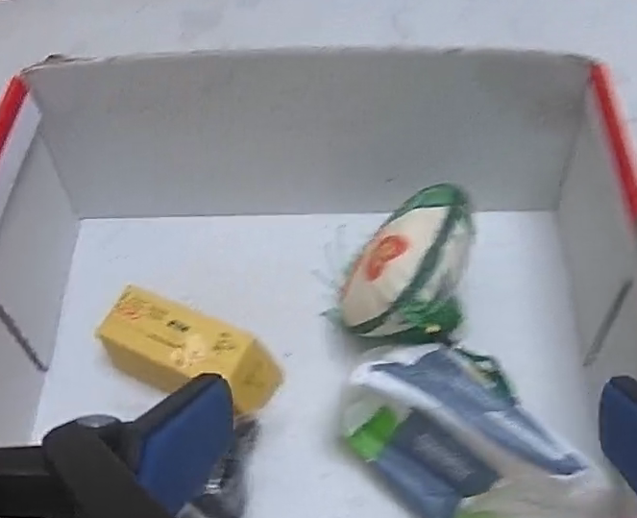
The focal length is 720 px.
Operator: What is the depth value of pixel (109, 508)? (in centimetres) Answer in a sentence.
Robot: Pixel (109, 508) sits about 7.8 centimeters away.
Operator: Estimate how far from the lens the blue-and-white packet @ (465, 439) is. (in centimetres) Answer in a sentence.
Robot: The depth is 24.9 centimeters.
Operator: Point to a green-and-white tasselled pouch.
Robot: (412, 261)
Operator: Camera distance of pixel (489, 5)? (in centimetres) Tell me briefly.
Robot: 50.3 centimeters or so.
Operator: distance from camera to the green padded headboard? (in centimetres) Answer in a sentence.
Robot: I don't see a green padded headboard.
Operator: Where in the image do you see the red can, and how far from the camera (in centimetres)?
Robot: I don't see a red can.
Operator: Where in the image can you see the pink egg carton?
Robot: I don't see the pink egg carton anywhere in the frame.
